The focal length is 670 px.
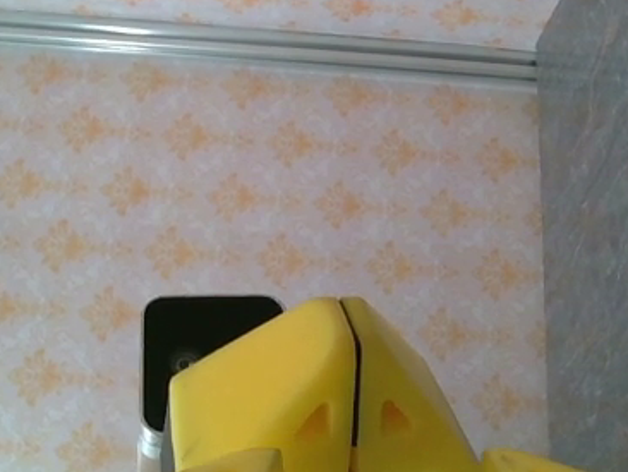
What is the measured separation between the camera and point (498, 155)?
0.790 m

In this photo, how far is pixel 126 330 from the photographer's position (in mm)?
745

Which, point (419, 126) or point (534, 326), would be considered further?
point (419, 126)

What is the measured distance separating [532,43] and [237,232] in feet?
1.359

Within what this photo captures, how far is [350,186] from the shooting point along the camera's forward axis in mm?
784

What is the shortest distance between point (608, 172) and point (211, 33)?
0.498 m

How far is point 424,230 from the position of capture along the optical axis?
2.519 feet

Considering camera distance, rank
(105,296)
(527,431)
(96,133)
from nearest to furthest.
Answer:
1. (527,431)
2. (105,296)
3. (96,133)

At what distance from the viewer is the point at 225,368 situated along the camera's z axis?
11.4 centimetres

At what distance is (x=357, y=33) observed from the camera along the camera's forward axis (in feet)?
2.618

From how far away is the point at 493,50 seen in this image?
795mm

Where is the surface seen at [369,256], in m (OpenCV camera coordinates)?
(0.064, 0.023, 0.761)

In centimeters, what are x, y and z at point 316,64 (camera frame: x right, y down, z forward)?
(0.4, -20.9, 81.6)

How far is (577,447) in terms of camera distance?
557mm

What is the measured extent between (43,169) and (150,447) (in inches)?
26.61

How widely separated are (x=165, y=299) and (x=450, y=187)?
620 millimetres

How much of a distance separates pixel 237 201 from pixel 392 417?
0.690m

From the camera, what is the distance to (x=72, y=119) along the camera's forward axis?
0.812m

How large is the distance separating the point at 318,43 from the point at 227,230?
9.83 inches

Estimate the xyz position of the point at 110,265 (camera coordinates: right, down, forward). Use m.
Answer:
(-0.222, 0.032, 0.764)

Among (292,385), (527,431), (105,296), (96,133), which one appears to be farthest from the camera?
(96,133)

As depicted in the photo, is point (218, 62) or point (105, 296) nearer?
point (105, 296)

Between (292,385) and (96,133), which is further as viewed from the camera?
(96,133)
